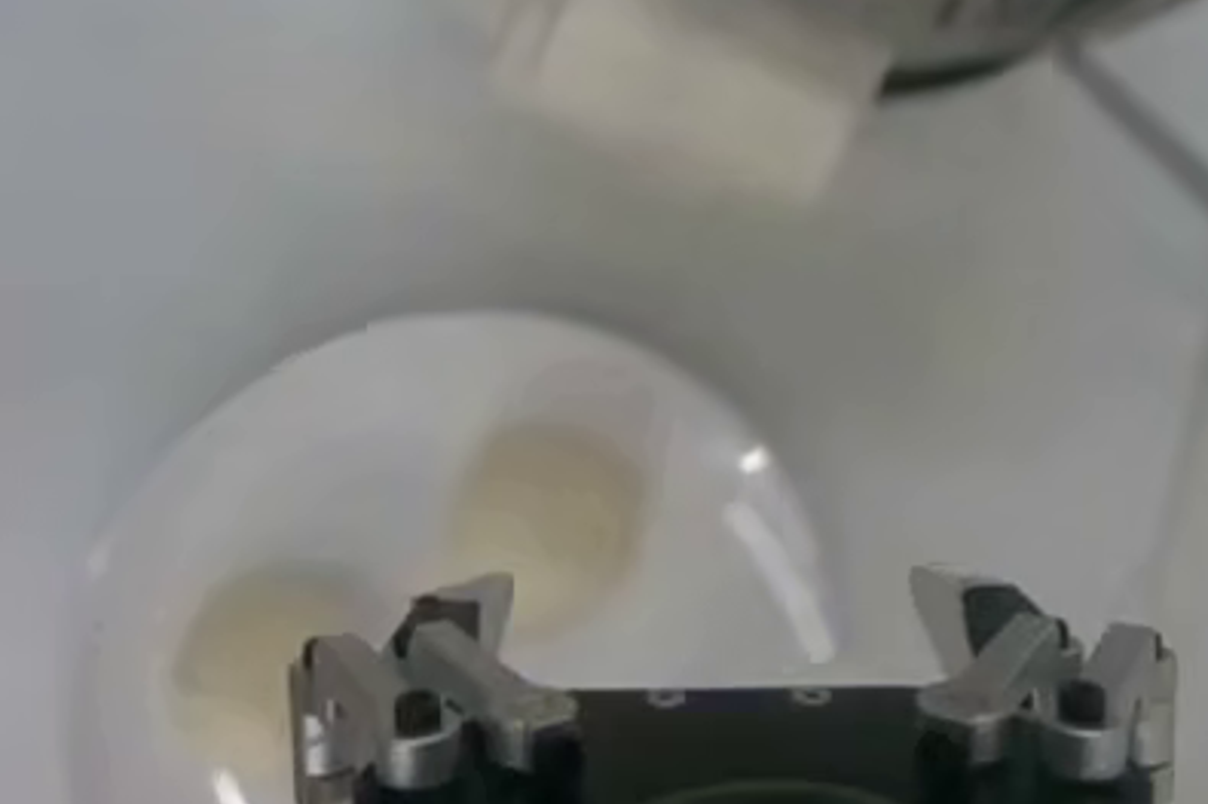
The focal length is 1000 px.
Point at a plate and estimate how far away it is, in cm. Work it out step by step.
Pixel: (169, 548)
Edges: (72, 730), (767, 441)
Size in the image = √((767 - 72)² + (730 - 441)²) = 753 px
Real size ≈ 29.9 cm
Depth = focal length · real size / size in the image = 1000 · 29.9 / 753 = 39.7 cm
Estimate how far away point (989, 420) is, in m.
0.470
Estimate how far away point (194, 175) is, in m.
0.388
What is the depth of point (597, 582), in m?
0.431
